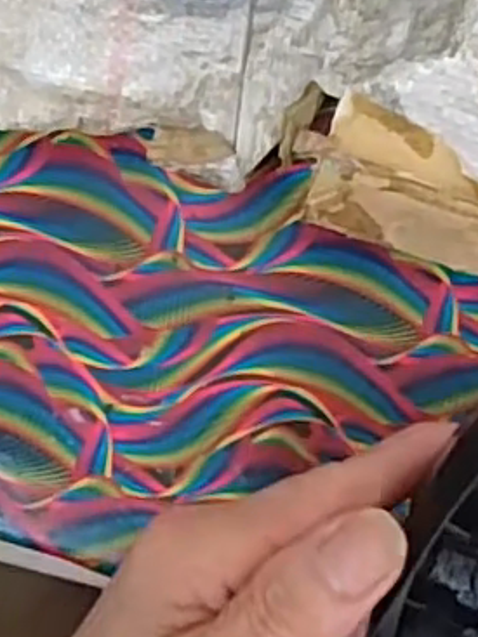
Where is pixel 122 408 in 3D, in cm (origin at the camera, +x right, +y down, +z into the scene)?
(-4.0, 3.0, 33.6)

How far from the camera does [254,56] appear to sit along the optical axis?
13.20 inches

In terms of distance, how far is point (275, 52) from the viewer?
335mm

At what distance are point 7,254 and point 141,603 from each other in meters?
0.163

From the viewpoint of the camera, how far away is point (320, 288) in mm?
342

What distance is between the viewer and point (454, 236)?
0.319 meters

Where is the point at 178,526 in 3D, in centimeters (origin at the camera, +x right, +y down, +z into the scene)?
(-1.4, 4.8, 23.0)

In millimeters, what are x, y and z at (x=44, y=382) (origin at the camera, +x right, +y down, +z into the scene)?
(-67, 21, 336)

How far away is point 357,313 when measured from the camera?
0.340m

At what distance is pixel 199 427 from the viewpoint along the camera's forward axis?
1.097ft

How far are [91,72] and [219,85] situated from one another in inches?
1.88

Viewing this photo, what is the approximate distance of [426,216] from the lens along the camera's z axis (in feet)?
1.028

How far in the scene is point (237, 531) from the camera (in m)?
0.230

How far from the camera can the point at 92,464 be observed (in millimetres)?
333
